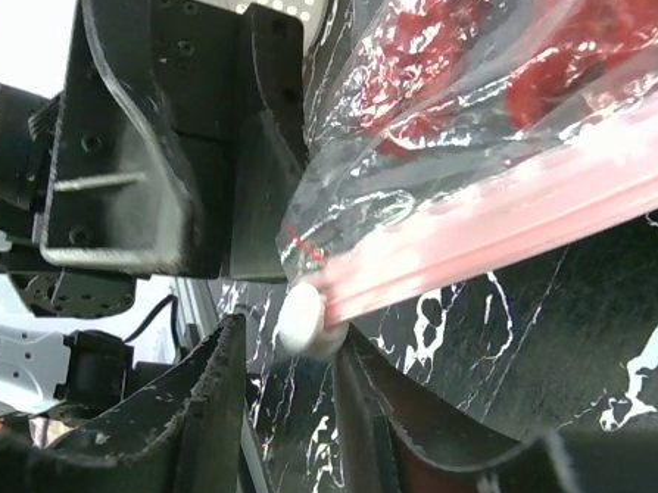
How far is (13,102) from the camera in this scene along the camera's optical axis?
240 millimetres

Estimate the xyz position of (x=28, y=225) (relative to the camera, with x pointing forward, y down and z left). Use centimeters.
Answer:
(27.1, -1.0, 14.6)

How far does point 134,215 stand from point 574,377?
0.140 m

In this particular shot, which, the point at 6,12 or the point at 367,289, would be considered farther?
the point at 6,12

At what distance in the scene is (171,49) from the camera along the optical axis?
0.654ft

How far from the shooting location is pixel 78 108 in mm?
174

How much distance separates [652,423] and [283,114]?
5.42 inches

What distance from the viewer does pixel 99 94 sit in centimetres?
17.8

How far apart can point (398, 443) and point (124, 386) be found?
513 millimetres

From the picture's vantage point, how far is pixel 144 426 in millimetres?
79

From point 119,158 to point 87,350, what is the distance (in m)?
0.406

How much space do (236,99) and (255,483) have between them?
303 millimetres

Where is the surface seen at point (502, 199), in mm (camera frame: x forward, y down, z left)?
(99, -8, -29)

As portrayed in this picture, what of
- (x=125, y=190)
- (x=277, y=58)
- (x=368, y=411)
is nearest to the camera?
(x=368, y=411)

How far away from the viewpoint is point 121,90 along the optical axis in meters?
0.151

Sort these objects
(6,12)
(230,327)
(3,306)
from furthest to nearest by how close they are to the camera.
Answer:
(6,12) → (3,306) → (230,327)

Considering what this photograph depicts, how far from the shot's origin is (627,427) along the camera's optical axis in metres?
0.163

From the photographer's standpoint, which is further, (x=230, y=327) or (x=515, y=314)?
(x=515, y=314)

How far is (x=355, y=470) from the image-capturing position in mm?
106

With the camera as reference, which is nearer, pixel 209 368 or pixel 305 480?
pixel 209 368

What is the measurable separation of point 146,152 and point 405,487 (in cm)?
11.2

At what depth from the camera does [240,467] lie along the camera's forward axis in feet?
1.453

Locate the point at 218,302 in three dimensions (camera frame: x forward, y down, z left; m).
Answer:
(0.588, 0.058, 0.114)
